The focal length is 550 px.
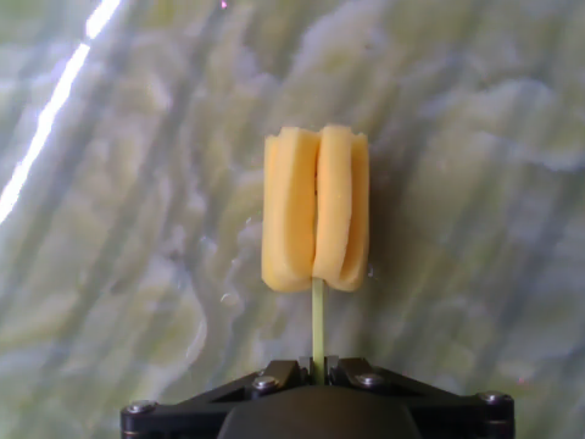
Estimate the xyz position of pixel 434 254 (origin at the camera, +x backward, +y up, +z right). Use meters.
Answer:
(-0.277, -0.018, 0.072)

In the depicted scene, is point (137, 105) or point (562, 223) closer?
point (562, 223)

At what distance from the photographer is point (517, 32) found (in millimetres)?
267

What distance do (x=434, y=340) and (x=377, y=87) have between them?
133 mm

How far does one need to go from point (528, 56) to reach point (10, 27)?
269mm

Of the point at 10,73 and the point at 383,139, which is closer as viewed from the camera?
the point at 383,139

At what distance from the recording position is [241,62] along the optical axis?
286 millimetres

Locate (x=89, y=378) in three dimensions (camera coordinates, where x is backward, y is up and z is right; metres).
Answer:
(-0.302, -0.084, -0.107)

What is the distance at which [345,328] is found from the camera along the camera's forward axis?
0.28 m

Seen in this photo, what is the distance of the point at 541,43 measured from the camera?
0.27 metres

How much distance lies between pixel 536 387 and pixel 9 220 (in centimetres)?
28.8

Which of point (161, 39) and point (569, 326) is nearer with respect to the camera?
point (569, 326)

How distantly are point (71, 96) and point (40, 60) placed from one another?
0.03 metres

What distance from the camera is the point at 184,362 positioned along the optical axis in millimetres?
295

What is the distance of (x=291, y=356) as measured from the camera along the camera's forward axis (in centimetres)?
28.7

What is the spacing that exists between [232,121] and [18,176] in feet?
0.39

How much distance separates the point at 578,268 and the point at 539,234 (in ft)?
0.08

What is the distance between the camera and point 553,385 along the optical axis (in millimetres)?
271

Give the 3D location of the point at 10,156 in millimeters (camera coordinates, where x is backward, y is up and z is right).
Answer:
(-304, 33, -149)

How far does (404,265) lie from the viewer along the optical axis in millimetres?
279

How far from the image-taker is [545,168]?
268 millimetres
